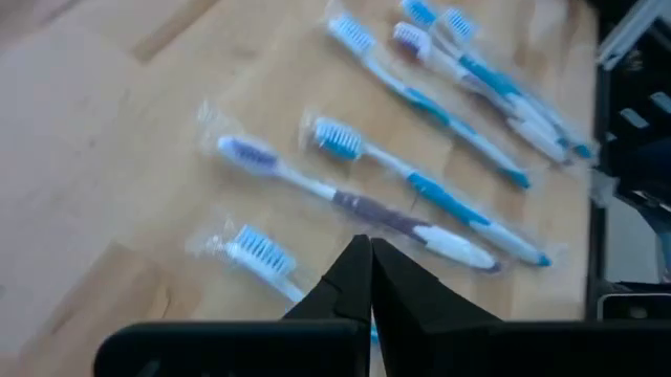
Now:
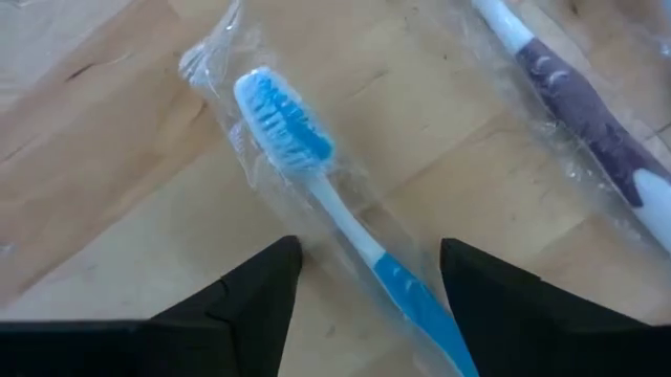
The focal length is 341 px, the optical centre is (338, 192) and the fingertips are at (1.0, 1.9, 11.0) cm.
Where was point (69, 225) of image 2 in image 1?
out of view
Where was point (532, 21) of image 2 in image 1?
[331, 183]
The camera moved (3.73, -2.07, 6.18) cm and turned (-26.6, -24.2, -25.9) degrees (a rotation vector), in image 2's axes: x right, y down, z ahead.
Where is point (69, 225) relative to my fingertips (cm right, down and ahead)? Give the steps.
Same point in image 1: out of view, so can't triangulate
Depth ≈ 10.9 cm
Right of the camera = (x - centre x) × depth / focal length = (69 - 338) × 10.9 / 341 = -8.6 cm
Down from the camera = (y - centre y) × depth / focal length = (225 - 192) × 10.9 / 341 = 1.1 cm
From the fingertips = (right, down, depth) - fingertips = (-8.6, 1.1, 10.9) - (1.0, 1.9, 11.0) = (-9.6, -0.8, -0.1) cm
If I closed now, would that point be between the fingertips? no
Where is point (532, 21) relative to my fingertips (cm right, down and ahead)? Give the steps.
Same point in image 1: (331, 183)
Lens distortion: small, but there's too little parallax to triangulate reliably
Depth ≈ 11.1 cm
Right of the camera = (x - centre x) × depth / focal length = (532 - 338) × 11.1 / 341 = 6.3 cm
Down from the camera = (y - centre y) × depth / focal length = (21 - 192) × 11.1 / 341 = -5.6 cm
From the fingertips = (right, down, depth) - fingertips = (6.3, -5.6, 11.1) - (1.0, 1.9, 11.0) = (5.3, -7.5, 0.1) cm
If I closed now, would that point be between the fingertips? no
